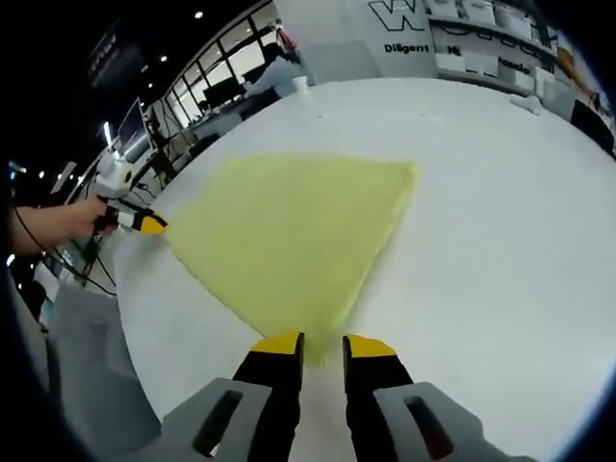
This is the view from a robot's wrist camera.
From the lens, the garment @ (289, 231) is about 20 cm away.
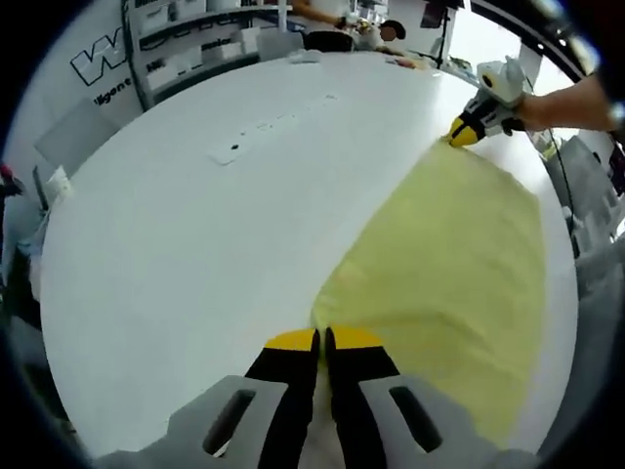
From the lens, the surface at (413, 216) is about 17 cm away.
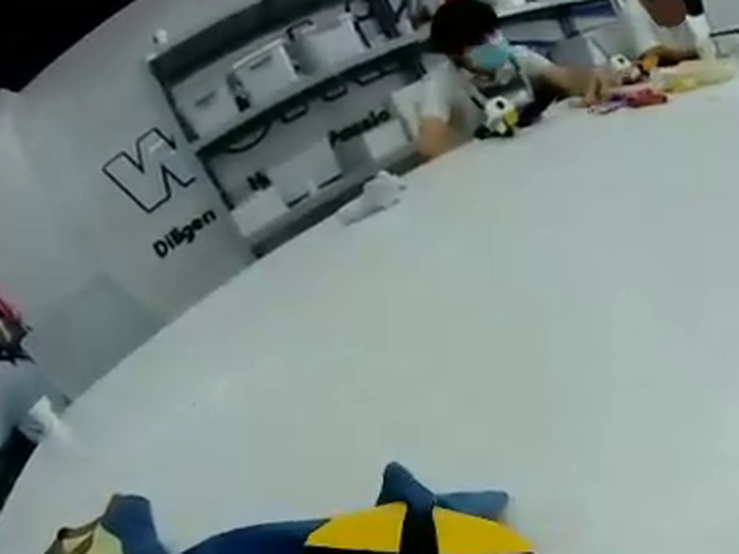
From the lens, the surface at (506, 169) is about 64 cm away.
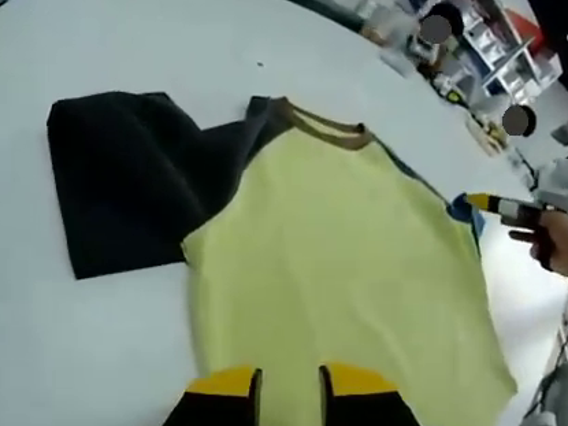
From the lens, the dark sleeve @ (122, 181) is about 16 cm away.
